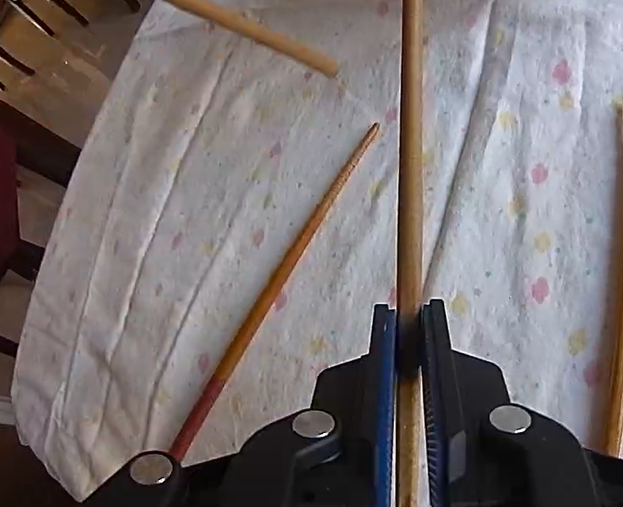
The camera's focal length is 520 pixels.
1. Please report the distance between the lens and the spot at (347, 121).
26 cm
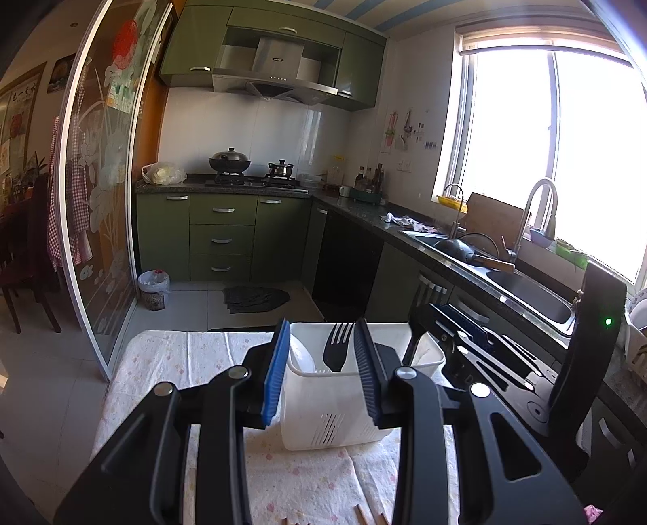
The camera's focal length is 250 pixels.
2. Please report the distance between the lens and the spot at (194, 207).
149 cm
